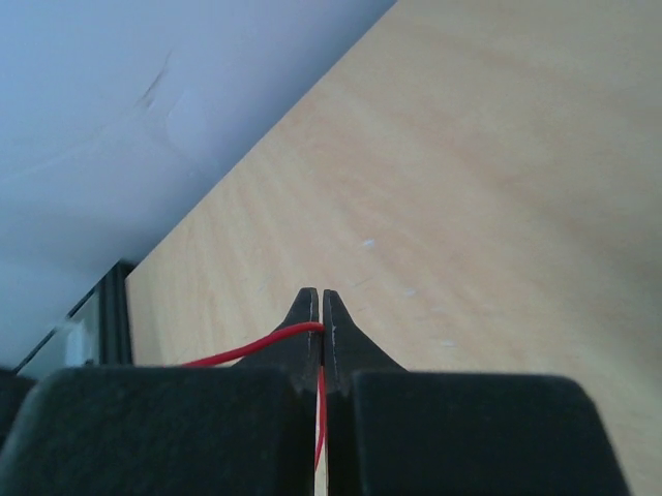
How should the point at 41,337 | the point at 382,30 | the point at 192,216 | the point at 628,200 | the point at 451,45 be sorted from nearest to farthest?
the point at 628,200
the point at 451,45
the point at 382,30
the point at 192,216
the point at 41,337

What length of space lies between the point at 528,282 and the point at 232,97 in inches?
19.16

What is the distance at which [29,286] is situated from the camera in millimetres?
622

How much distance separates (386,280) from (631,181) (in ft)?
0.593

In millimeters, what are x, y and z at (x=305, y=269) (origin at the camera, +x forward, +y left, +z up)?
(396, 27, -18)

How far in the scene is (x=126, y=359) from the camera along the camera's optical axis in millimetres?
504

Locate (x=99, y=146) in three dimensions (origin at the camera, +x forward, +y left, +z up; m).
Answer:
(0.551, 0.320, 0.143)

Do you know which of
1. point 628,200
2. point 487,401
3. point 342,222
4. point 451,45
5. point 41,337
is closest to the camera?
point 487,401

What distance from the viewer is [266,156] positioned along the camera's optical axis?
54.2cm

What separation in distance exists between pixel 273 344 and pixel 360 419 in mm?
63

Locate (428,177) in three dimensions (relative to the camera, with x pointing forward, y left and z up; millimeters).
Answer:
(359, -84, 65)

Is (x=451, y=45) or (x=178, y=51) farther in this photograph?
(x=178, y=51)

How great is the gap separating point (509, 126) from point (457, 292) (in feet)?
0.493

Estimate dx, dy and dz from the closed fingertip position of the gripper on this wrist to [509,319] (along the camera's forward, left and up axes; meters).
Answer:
(0.114, -0.120, -0.027)

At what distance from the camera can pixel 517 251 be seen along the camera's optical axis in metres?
0.281

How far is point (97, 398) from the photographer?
0.105 ft

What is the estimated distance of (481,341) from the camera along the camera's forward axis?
10.51 inches

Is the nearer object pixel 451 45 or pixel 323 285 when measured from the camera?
pixel 323 285

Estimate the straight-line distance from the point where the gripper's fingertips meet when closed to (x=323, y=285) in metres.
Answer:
0.224

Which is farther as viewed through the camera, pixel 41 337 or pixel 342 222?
pixel 41 337

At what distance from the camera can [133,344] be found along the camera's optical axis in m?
0.517

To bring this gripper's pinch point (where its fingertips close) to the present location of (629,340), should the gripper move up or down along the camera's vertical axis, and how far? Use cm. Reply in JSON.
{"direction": "down", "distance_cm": 3.2}

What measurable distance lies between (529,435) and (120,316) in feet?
2.049

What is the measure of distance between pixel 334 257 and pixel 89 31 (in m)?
0.403

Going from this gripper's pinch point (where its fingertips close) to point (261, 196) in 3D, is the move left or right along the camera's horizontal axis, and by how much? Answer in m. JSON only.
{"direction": "left", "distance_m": 0.083}

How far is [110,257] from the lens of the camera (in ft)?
2.137

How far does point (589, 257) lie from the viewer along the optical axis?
252mm
